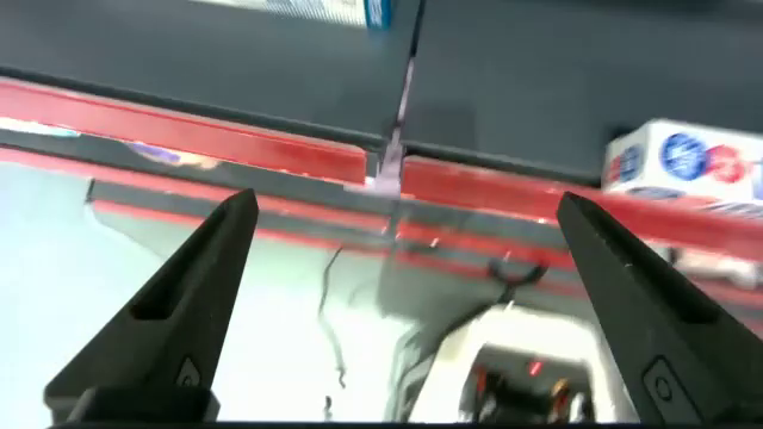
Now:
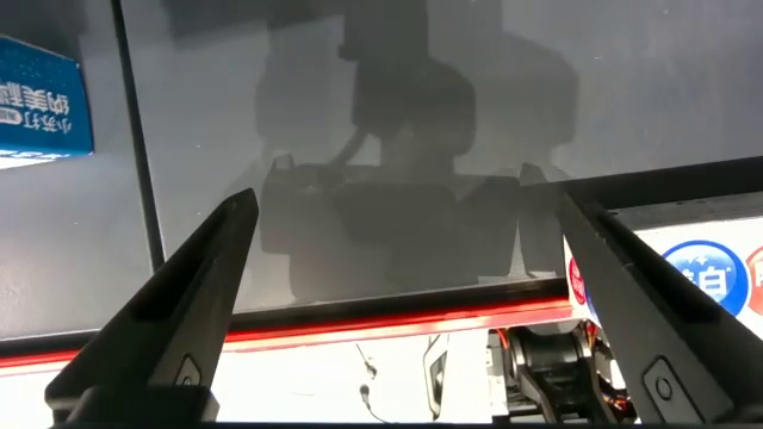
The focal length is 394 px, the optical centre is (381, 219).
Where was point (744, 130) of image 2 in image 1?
out of view
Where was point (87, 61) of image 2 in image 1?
out of view
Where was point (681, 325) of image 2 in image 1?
on the gripper
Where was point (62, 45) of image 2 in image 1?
out of view
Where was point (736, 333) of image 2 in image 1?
on the gripper
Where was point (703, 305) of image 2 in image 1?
on the gripper
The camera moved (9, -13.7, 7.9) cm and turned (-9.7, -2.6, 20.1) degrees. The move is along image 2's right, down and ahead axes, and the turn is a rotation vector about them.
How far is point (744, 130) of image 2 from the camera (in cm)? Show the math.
Same point in image 1: out of view, so can't triangulate
Estimated depth ≈ 14.8 cm
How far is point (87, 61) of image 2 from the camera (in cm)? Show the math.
Same point in image 1: out of view, so can't triangulate
Estimated depth ≈ 17.3 cm
